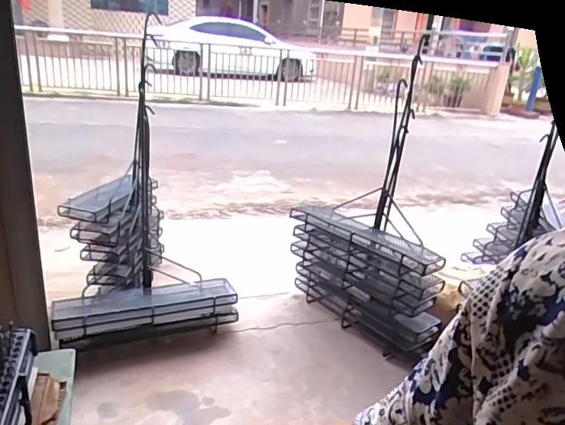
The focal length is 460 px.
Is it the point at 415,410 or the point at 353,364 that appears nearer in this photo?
the point at 415,410

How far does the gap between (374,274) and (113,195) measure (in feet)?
3.94

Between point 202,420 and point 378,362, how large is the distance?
2.140 feet

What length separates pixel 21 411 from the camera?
541 millimetres

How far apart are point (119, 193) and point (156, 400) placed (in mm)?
1023

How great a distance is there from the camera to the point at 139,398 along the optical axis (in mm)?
1399

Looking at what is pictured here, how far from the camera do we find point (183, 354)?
64.91 inches

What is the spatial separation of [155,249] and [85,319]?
0.77 metres

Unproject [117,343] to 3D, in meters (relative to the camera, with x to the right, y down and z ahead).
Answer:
(-0.573, 0.454, 1.583)

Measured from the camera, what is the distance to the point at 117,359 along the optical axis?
5.005ft

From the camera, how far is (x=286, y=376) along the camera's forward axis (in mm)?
1579

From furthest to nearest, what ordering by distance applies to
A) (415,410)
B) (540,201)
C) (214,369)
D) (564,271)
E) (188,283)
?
(540,201) → (188,283) → (214,369) → (415,410) → (564,271)

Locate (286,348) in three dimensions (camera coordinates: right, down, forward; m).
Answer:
(0.016, 0.514, 1.722)

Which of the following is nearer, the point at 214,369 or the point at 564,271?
the point at 564,271

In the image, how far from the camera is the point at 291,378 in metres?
1.57

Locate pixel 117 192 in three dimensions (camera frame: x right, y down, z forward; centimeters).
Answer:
(-74.4, -9.1, 205.4)

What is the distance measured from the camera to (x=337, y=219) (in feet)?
6.11

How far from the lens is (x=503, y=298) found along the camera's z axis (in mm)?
263

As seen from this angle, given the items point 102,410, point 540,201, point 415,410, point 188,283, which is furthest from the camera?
point 540,201

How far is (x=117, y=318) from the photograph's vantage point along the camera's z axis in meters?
1.56

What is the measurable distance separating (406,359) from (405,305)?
20.9cm

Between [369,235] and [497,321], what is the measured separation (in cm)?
150.0

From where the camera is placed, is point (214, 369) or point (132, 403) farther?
point (214, 369)
